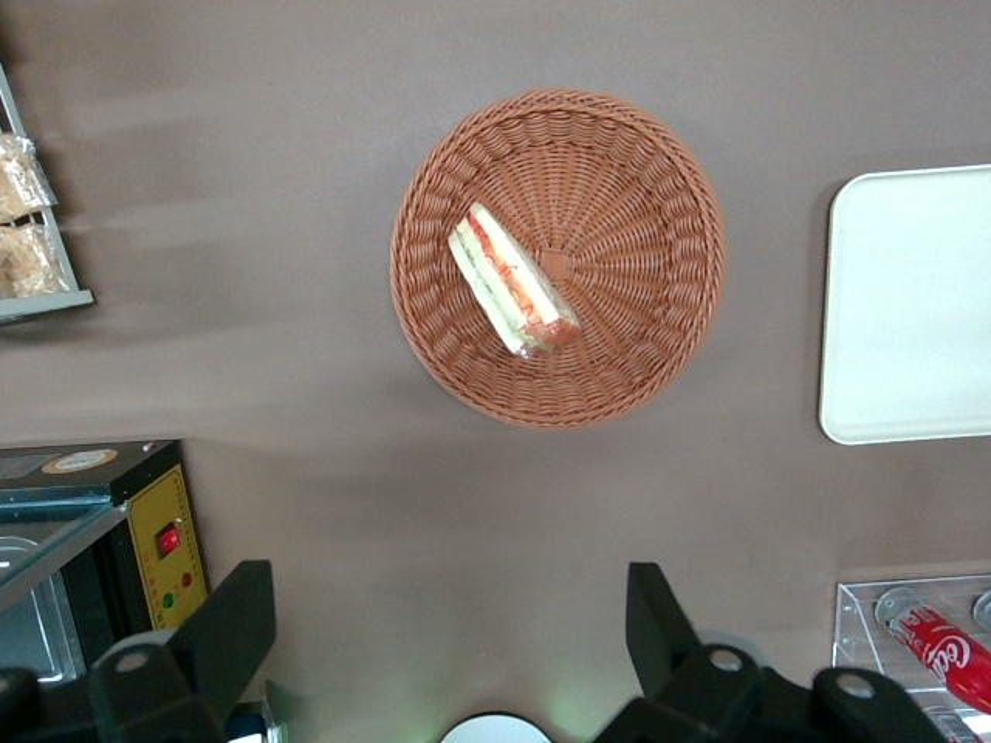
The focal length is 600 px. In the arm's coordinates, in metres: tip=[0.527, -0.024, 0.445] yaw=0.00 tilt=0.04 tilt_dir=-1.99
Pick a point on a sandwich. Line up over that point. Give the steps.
Sandwich: at (511, 282)
Going straight down, the gripper lands at: (492, 342)
Gap right in the image ≈ 0.018 m
Gap up in the image ≈ 0.062 m
Image right, in the arm's axes = (cos(yaw), sin(yaw)) = (cos(0.00), sin(0.00)) = (1.000, 0.000)
Image up, in the arm's axes = (-sin(yaw), cos(yaw)) = (0.000, 1.000)
Move = gap right × image right + gap up × image up = 0.018 × (1.000, 0.000) + 0.062 × (0.000, 1.000) = (0.018, 0.062) m
Goal = tip + move = (0.527, -0.024) + (0.018, 0.062) = (0.545, 0.038) m
Distance to move = √(0.018² + 0.062²) = 0.065 m
Already lined up (within 0.02 m)? 0.065 ≥ 0.02, so no
